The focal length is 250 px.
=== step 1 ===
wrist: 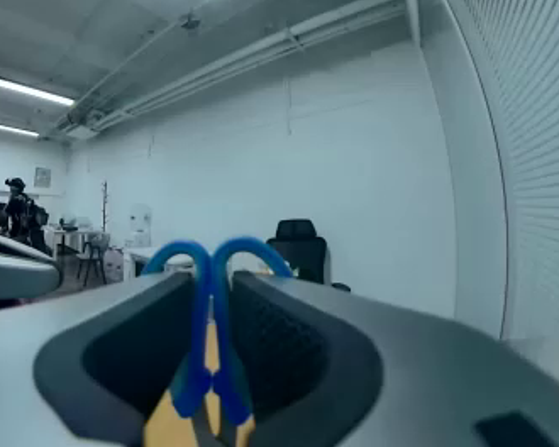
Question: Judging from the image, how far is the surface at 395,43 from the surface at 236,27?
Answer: 182 cm.

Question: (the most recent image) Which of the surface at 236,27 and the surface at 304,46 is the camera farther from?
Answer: The surface at 236,27.

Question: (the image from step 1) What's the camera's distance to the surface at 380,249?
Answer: 218 cm.

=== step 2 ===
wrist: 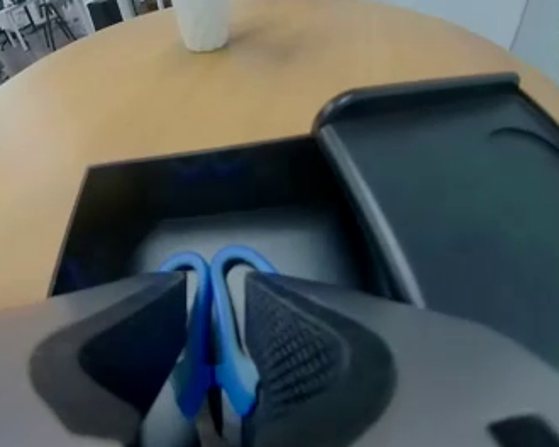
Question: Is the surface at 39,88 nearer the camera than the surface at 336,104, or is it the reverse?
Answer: The surface at 336,104.

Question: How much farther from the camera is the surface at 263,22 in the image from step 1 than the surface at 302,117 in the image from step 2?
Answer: 215 cm.

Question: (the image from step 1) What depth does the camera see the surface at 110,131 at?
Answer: 442 cm.

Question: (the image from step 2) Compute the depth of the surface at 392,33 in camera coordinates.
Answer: 32 cm.

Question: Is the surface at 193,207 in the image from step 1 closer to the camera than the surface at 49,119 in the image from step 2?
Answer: Nope.

